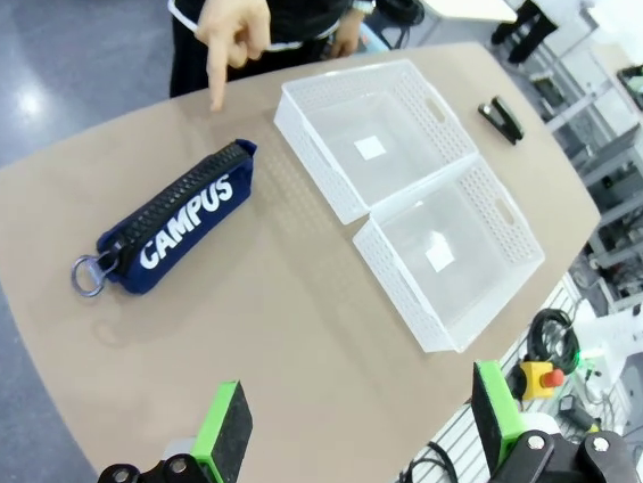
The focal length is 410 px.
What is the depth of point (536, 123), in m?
0.942
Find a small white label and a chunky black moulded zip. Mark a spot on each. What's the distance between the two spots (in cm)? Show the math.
Small white label: pixel (439, 255), depth ≈ 62.9 cm
Chunky black moulded zip: pixel (149, 219), depth ≈ 37.1 cm
Difference across the image ≈ 35.3 cm
Depth difference = 62.9 − 37.1 = 25.8 cm
Total distance = √(difference across the image² + depth difference²) = √(35.3² + 25.8²) = 43.7 cm
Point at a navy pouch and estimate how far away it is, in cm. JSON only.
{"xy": [187, 221], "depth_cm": 45.9}
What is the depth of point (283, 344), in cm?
48.4
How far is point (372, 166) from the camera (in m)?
0.636
